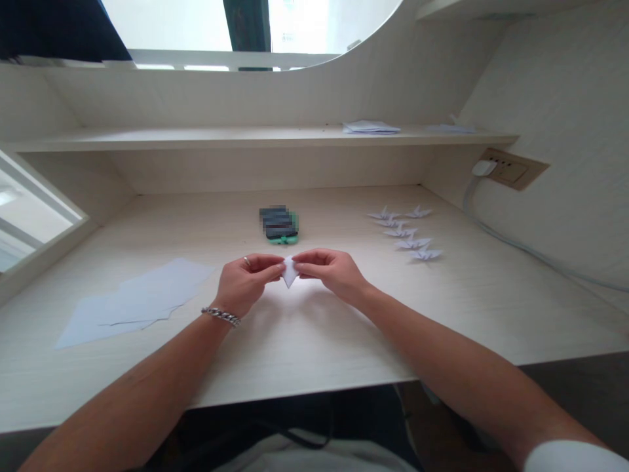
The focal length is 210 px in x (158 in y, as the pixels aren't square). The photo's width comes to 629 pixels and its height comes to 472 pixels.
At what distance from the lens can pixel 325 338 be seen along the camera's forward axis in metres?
0.292

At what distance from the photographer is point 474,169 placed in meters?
0.543

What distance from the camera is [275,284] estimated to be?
1.216ft

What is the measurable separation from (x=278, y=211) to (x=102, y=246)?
410mm

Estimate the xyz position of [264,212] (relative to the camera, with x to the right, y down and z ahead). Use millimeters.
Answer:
(-131, -80, 535)

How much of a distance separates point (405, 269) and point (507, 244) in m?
0.263

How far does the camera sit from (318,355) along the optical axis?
0.889 feet

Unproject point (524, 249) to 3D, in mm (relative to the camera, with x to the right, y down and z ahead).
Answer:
(445, 39, 471)

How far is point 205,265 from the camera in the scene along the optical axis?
1.297 ft

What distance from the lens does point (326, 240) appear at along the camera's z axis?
47.8 centimetres

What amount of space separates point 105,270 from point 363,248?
0.509m

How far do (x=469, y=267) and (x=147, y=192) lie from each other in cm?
90.7

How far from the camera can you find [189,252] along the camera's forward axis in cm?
43.5

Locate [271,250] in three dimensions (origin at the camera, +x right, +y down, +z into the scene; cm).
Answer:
(-9.3, 4.1, 44.3)

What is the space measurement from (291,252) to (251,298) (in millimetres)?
187

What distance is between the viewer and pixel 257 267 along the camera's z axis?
0.319m

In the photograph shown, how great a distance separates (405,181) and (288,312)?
0.745 m

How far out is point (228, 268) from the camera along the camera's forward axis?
0.282m
